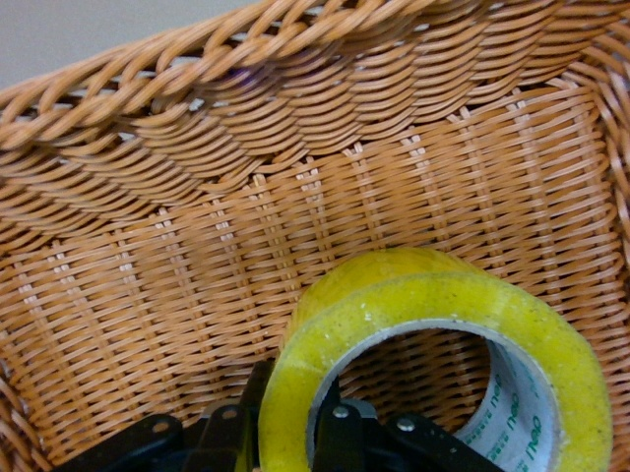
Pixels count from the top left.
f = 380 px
### What's the camera's distance to the tape @ (511, 402)?
14.5 centimetres.

### Figure out whether the point at (341, 151) or the point at (196, 89) is nearer the camera.
The point at (196, 89).

### From the camera, how far is the point at (248, 85)?
10.8 centimetres.

### what is distance of the point at (459, 352) to the camera
16.5 centimetres.

### Depth reading at the point at (614, 58)?
13.3 centimetres.

### Estimate depth: the point at (53, 21).
15.1 centimetres.

### please estimate depth for the point at (177, 354)
16.6 centimetres.

### Estimate the real-world distance between the point at (53, 21) and the tape @ (511, 402).
23.4 centimetres.

